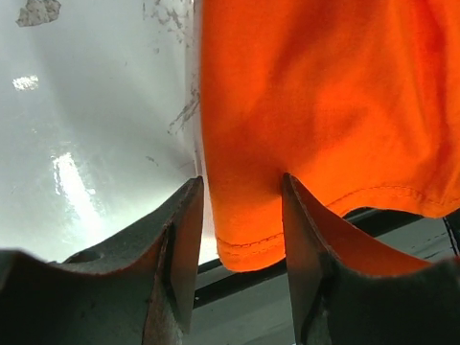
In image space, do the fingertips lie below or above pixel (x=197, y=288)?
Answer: above
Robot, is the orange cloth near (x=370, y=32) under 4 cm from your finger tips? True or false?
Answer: false
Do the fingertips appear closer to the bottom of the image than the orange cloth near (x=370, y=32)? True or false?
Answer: true
